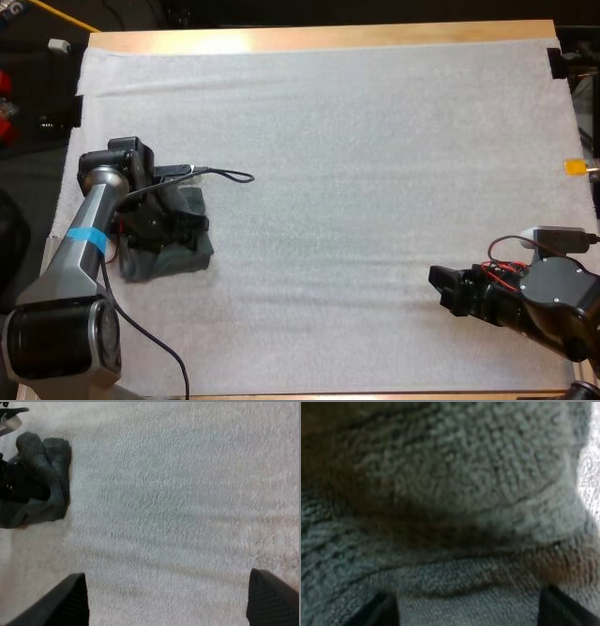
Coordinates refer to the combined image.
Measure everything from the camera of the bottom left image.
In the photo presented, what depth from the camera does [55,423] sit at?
2.081 feet

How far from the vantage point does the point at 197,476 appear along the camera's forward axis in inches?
16.25

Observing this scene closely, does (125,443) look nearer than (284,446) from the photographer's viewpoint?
No

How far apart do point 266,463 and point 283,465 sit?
0.062ft

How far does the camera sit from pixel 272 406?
14.79 inches

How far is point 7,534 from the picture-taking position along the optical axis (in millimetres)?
621

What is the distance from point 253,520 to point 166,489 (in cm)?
13.1

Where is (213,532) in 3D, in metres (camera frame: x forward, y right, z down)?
(0.383, 0.080, 0.023)

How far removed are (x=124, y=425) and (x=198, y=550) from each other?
25.3 centimetres

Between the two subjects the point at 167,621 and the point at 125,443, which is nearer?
the point at 167,621

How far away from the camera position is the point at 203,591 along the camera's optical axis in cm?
37.2

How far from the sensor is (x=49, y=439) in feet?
1.854

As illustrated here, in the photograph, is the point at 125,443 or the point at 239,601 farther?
the point at 125,443

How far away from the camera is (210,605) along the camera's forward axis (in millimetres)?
363

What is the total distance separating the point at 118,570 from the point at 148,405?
0.263 m

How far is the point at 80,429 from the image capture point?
22.98 inches

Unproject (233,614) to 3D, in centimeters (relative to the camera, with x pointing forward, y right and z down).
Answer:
(34.6, 9.4, 11.4)
